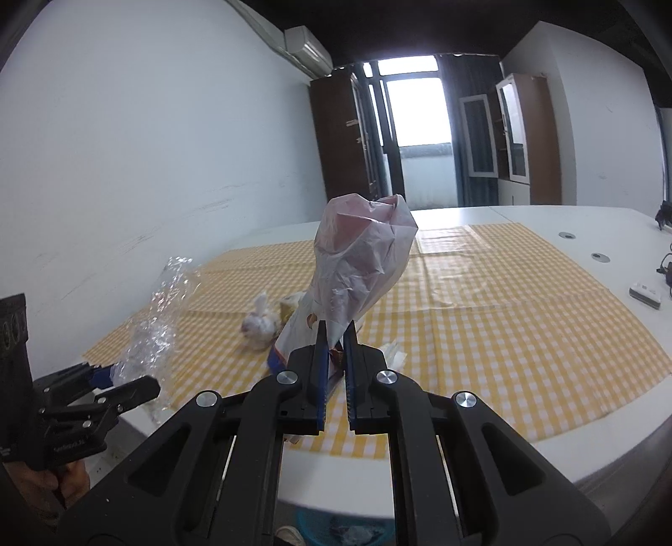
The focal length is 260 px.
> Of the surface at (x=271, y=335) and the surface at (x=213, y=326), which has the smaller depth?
the surface at (x=271, y=335)
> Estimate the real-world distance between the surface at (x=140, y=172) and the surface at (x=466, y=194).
342.4 centimetres
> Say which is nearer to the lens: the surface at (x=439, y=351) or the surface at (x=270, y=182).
the surface at (x=439, y=351)
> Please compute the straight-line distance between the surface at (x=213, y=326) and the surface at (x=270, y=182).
127.0 centimetres
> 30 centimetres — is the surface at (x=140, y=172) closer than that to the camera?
no
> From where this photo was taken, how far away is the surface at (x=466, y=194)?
300.4 centimetres
